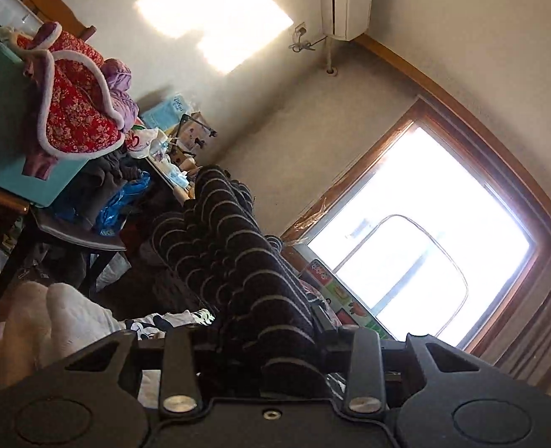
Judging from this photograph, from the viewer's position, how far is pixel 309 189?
208.1 cm

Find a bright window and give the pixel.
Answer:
[418, 255]

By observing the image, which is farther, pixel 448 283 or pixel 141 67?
pixel 448 283

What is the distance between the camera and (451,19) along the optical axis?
138.6cm

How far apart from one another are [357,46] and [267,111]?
962 mm

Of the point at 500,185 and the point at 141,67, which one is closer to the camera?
the point at 141,67

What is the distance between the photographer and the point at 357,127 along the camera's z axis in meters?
2.117

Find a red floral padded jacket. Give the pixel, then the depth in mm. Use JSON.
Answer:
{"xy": [74, 113], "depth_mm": 564}

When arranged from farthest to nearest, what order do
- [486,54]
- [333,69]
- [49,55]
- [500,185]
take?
[333,69]
[500,185]
[486,54]
[49,55]

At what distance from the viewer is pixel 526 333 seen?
156.4 cm

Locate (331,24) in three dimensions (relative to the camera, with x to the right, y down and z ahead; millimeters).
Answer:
(383, -1365, 1806)

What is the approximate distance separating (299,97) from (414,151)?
94.5cm

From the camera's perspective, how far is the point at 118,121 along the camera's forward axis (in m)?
0.740

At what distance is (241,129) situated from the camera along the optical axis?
2.180 m

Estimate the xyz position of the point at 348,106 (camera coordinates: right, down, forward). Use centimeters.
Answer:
(53.8, -87.7, 216.5)

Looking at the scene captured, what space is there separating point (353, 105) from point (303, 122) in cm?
40.3

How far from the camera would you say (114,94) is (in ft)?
2.601

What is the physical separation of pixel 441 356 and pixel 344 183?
6.710ft

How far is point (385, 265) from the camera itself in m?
1.961
